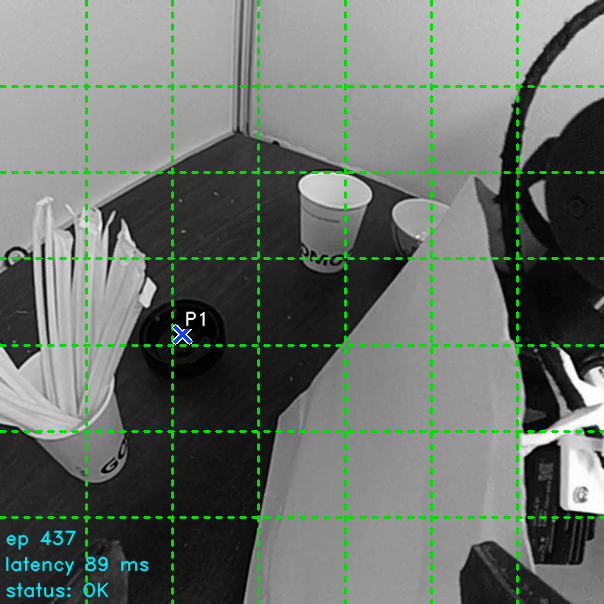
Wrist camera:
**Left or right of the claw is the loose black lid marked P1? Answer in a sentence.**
In the photo, the loose black lid marked P1 is found to the left of the gripper.

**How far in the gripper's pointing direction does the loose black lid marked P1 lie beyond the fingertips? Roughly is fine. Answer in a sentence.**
Measured along the approach axis, the fingertips are short of the loose black lid marked P1 by 37 centimeters.

